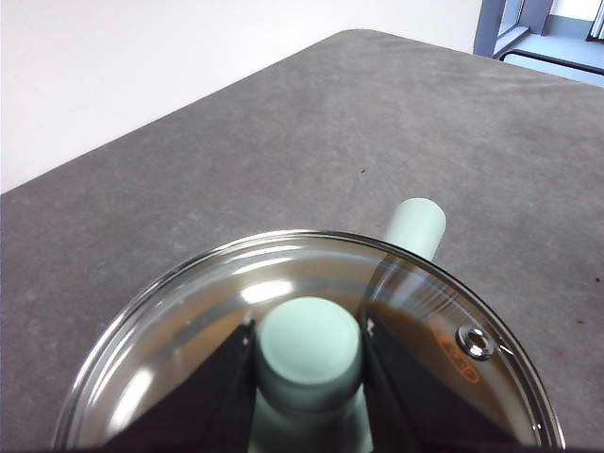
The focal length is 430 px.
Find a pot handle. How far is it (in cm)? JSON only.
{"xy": [416, 230], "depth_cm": 23.1}
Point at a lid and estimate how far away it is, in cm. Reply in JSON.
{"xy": [179, 320], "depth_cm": 16.3}
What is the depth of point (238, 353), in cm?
9.8
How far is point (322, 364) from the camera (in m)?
0.10
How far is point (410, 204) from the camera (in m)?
0.25
